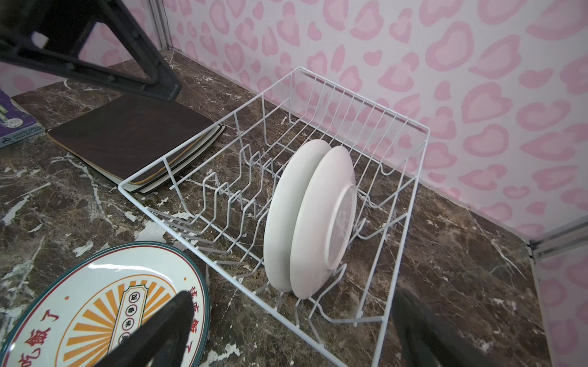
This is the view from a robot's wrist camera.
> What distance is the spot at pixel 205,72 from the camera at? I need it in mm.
The spot at pixel 205,72 sits about 632 mm away.
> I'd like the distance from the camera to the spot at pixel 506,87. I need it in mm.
I'd estimate 366 mm.
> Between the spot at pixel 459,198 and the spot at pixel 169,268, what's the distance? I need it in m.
My estimate is 0.647 m.
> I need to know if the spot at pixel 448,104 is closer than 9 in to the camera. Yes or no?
No.
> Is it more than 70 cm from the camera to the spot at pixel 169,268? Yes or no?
No.
